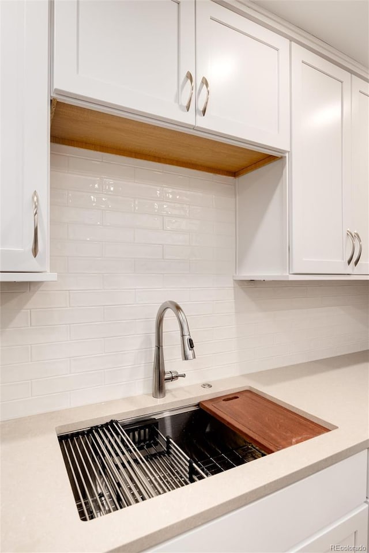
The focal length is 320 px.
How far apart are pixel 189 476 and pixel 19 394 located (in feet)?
2.08

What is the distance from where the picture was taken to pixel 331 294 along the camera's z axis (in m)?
1.97

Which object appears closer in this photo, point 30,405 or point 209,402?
point 30,405

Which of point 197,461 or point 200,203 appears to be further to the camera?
point 200,203

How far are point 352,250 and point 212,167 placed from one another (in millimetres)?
774

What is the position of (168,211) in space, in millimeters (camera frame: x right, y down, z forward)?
(-72, -284, 1389)

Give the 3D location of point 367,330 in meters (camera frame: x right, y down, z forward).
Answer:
(1.26, 0.37, 2.18)

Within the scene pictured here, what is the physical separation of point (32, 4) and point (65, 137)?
40 cm

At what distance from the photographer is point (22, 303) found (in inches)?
43.2

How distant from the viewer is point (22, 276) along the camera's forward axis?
0.80 m

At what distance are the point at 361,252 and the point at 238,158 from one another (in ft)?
2.49

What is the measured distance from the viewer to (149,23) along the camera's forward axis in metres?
0.99

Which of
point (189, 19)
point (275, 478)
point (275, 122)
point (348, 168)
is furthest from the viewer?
point (348, 168)

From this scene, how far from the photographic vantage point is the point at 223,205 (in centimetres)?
154

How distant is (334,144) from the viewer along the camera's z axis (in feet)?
4.74

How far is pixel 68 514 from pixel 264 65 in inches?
61.6

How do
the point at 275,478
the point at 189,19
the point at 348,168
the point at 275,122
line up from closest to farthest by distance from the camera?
the point at 275,478, the point at 189,19, the point at 275,122, the point at 348,168

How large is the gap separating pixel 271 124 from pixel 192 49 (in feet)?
1.33

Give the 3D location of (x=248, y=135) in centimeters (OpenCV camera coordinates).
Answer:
(24, -53, 119)

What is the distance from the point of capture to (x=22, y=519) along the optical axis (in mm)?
676

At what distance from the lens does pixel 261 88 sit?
1236 mm

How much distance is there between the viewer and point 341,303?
2.03 m

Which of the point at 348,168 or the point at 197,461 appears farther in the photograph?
the point at 348,168
